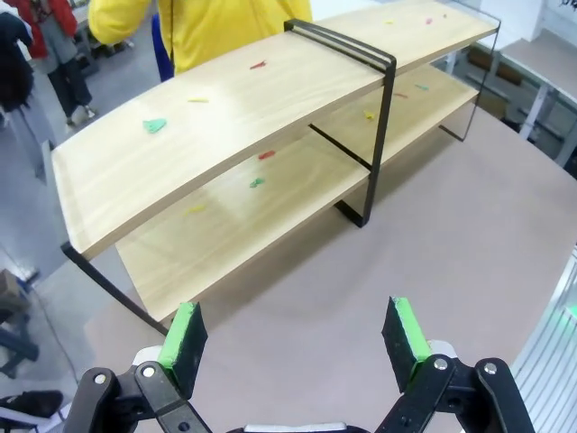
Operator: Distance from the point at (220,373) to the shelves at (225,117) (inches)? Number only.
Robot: 15.5
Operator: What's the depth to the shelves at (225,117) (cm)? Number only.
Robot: 33.6
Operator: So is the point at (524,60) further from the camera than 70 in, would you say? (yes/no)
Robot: no
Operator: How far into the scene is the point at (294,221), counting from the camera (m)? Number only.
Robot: 0.477
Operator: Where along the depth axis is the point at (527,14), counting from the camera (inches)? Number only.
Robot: 41.9
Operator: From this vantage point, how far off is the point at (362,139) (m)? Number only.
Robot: 0.584
